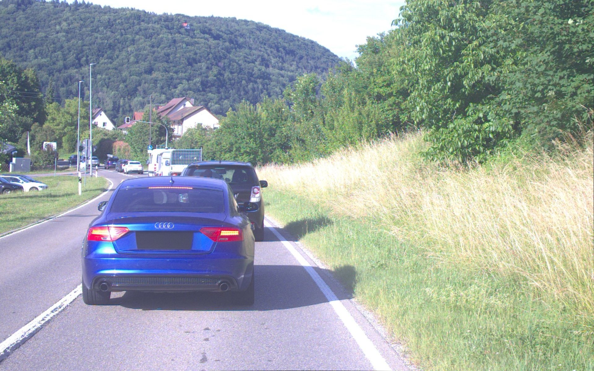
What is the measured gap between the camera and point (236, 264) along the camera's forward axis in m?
10.4

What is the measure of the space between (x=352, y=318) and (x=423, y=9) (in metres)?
19.0

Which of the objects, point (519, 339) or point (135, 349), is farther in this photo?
point (135, 349)

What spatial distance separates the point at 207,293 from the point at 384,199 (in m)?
13.8

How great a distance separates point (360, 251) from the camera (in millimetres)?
16273

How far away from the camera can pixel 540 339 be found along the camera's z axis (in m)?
8.25

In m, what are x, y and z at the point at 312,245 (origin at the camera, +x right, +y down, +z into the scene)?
(0.33, 1.22, 20.52)

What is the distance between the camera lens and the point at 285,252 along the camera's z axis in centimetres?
1847

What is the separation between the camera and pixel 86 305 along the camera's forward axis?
11140mm

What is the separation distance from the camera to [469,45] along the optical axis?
27.6 m

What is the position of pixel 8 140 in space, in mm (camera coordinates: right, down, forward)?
(-14192, -2010, 52554)

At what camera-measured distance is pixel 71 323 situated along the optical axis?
1005cm

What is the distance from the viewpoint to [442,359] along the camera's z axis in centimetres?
813

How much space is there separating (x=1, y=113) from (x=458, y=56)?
1139 inches

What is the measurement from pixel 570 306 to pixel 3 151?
45.9m

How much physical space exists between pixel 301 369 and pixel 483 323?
6.10 feet

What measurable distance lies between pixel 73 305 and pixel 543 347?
5530mm

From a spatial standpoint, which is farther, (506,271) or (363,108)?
(363,108)

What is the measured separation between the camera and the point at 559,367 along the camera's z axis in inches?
275

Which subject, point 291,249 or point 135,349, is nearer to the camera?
point 135,349

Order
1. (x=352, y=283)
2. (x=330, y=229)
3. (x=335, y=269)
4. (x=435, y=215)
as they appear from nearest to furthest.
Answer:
1. (x=352, y=283)
2. (x=335, y=269)
3. (x=435, y=215)
4. (x=330, y=229)

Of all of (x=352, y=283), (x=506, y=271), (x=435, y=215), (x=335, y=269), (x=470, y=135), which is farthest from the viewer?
(x=470, y=135)

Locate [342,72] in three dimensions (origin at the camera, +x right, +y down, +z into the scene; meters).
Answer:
(2.58, -5.91, 57.78)
